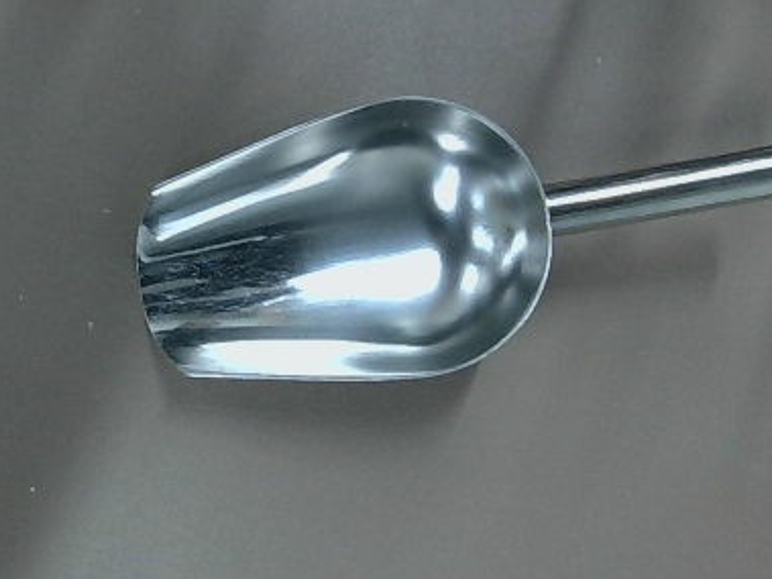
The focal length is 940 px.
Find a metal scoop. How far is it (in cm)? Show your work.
Location: (365, 245)
Edge pixels: (476, 113), (476, 361)
Apparent size = 361 - 113 = 248 px
Actual size ≈ 8.6 cm
Depth = focal length · actual size / apparent size = 940 · 8.6 / 248 = 32.6 cm
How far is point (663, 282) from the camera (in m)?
0.370
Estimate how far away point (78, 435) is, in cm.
34.6
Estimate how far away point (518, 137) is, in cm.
36.9
